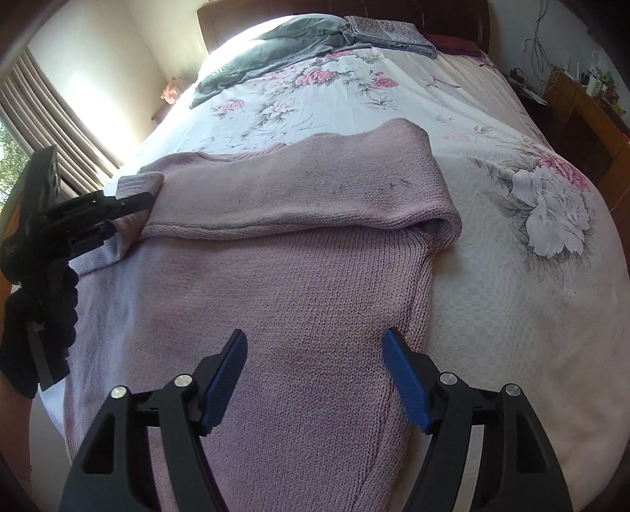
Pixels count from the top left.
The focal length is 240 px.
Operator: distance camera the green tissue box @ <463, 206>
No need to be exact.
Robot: The camera can't see the green tissue box from here.
Operator: Where in the image do you see the floral bed sheet, and how far from the camera (in centimetres)?
Robot: <512, 244>, 16 cm
Operator: How much distance separates the camera from the point at <116, 357>? No need to be exact.
Robot: The estimated depth of the point at <116, 357> from the camera is 19 cm.
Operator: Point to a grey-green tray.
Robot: I don't see any grey-green tray in this image.
Operator: In terms of distance from the camera, does the point at <202, 397> exceed the pink knitted sweater @ <299, 284>?
Robot: nope
